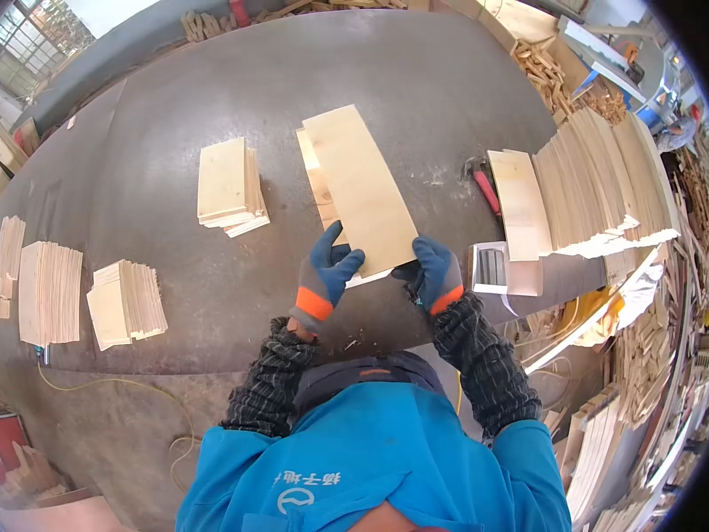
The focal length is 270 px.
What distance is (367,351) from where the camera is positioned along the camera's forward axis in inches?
26.41

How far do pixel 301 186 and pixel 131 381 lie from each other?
1.826m

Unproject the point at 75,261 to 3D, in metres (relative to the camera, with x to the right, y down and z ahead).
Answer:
(-1.033, -0.026, 0.613)

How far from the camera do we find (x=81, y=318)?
0.620 meters

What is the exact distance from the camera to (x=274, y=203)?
0.708 metres

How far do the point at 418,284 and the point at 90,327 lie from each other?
1.098 meters

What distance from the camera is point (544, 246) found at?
2.282 ft

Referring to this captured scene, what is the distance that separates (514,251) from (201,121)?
110.0 cm

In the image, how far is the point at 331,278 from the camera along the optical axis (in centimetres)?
40.2

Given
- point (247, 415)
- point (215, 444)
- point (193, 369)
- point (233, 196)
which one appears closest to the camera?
point (215, 444)

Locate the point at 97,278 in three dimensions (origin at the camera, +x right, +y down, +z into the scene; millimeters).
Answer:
(-648, 27, 459)

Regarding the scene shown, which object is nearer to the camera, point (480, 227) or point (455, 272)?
point (455, 272)

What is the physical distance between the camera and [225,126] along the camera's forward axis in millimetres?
753

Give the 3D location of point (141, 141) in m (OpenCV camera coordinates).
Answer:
(-0.822, -0.504, 0.743)

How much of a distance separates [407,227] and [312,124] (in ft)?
0.947

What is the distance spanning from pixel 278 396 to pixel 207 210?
40.2cm

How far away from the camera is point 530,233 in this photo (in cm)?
69.3

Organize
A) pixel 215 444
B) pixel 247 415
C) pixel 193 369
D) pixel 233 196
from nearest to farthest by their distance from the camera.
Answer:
1. pixel 215 444
2. pixel 247 415
3. pixel 233 196
4. pixel 193 369

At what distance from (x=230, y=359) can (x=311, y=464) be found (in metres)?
0.511

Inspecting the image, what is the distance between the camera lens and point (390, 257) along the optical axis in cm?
44.3

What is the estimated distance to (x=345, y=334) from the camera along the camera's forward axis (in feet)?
2.178

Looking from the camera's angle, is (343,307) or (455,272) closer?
(455,272)

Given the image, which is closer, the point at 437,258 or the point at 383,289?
the point at 437,258
